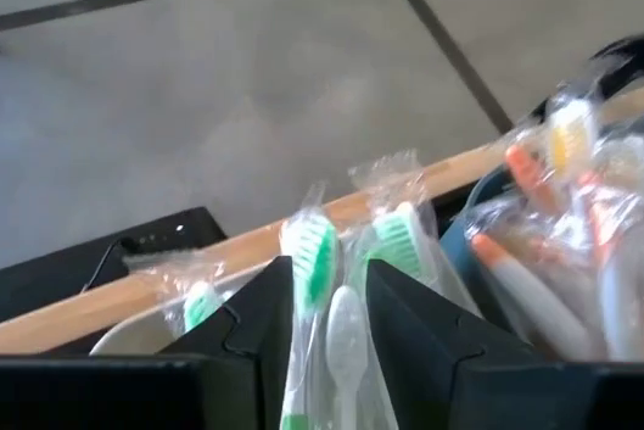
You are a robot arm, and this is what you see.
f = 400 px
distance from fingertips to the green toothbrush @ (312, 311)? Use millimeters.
27 mm
